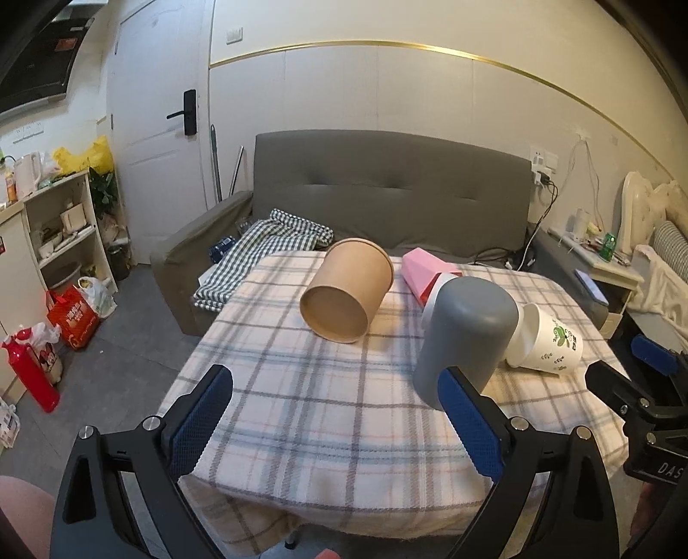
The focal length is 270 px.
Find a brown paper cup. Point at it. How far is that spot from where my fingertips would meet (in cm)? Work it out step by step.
Where the fingertips would meet: pixel (333, 363), depth ≈ 13.1 cm
Brown paper cup: pixel (340, 303), depth ≈ 25.1 cm
Forward = object depth − fingertip depth = 25.1 − 13.1 = 12.0 cm
Right of the fingertips ≈ 0.6 cm
Down from the fingertips ≈ -2.6 cm
Distance = √(forward² + right² + down²) = √(12.0² + 0.6² + (-2.6)²) = 12.3 cm
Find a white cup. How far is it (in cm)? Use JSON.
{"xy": [545, 344], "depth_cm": 19.3}
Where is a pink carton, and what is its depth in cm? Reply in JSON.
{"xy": [421, 266], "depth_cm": 31.5}
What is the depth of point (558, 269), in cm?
65.1
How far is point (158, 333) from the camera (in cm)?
100.0
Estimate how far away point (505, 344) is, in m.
0.16
